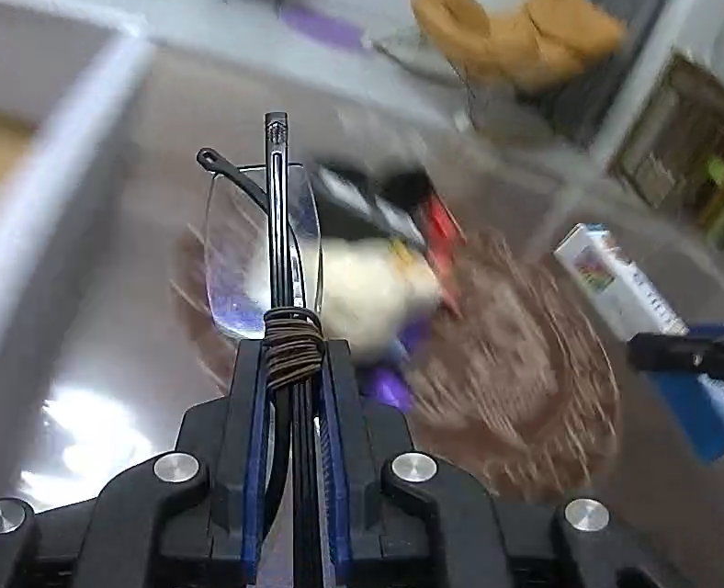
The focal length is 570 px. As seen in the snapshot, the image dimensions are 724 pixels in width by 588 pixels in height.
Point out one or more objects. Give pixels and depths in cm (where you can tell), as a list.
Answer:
- white bin (80, 101)
- table (98, 367): 25.7 cm

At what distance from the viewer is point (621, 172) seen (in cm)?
251.0

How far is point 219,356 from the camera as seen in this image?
0.979 ft

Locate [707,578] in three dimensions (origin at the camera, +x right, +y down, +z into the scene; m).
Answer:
(0.252, 0.212, 0.318)

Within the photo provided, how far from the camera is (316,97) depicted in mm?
601

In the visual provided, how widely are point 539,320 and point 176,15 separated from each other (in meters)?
2.156

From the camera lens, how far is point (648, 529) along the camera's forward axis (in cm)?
33.5

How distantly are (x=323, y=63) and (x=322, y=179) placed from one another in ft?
6.476

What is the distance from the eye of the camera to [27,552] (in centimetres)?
6.3

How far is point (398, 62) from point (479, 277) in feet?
7.296

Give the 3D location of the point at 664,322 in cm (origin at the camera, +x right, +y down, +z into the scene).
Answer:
(15.6, 1.9, 26.4)

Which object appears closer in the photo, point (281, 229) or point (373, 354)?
point (281, 229)

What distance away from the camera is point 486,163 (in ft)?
2.143

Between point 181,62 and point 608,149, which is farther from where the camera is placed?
point 608,149

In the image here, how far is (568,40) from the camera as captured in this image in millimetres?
2085

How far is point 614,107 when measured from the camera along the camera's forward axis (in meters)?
2.503

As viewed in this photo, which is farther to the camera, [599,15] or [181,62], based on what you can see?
[599,15]

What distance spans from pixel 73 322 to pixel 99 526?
0.752 ft
